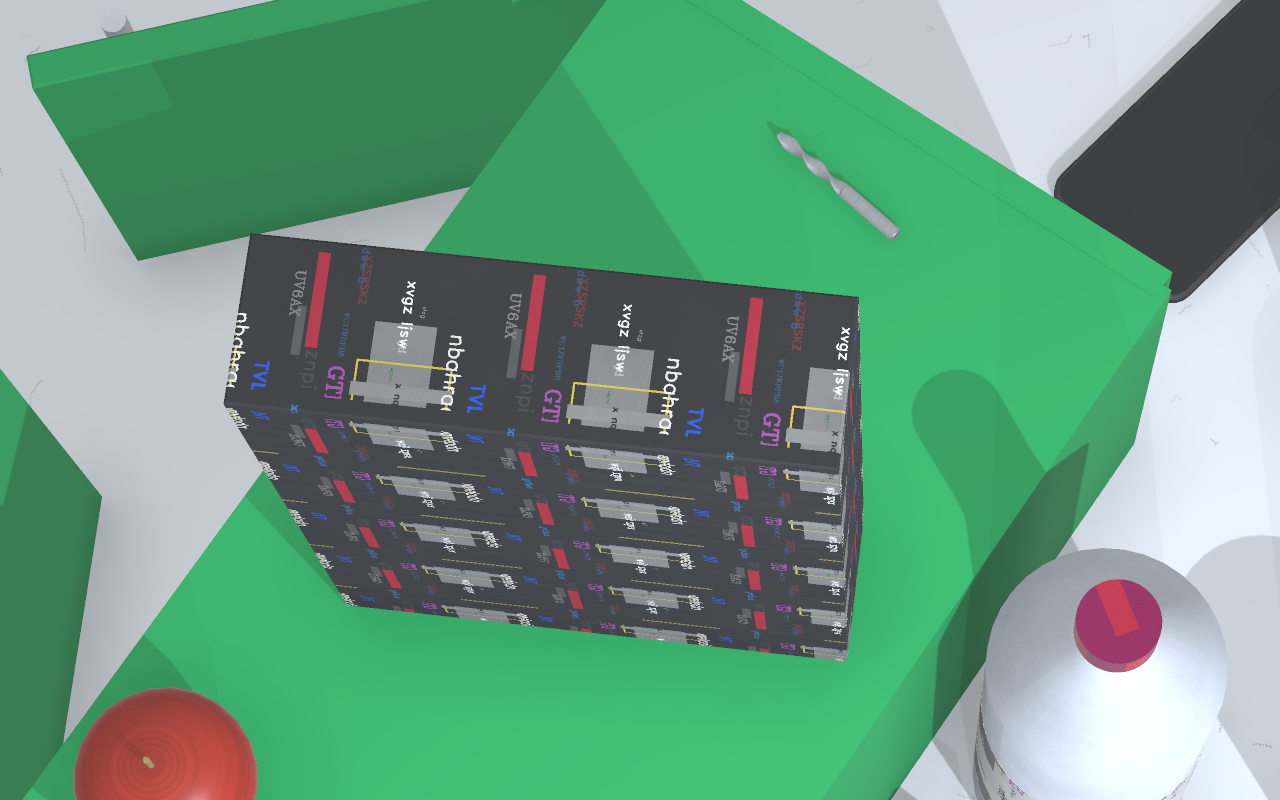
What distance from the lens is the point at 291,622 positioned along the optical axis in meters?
1.496

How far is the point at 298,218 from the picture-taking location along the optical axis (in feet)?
5.806

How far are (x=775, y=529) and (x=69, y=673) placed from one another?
529mm

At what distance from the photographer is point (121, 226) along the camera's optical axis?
1730 millimetres

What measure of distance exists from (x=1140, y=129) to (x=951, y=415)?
0.305 m

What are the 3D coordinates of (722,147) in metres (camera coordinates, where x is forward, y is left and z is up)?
(1.534, -0.031, 0.096)

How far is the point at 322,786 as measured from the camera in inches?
58.25

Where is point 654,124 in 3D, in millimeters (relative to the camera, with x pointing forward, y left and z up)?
(1538, -6, 105)

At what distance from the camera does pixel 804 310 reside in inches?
47.71

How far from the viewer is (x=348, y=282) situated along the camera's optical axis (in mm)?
1223

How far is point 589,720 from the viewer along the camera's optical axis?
1480 millimetres

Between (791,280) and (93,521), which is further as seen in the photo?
(93,521)

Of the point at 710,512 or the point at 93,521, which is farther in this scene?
the point at 93,521

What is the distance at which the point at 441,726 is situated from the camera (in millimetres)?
1483

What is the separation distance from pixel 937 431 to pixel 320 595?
0.238 m

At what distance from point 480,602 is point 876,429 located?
0.540 feet

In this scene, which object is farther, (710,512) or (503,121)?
(503,121)
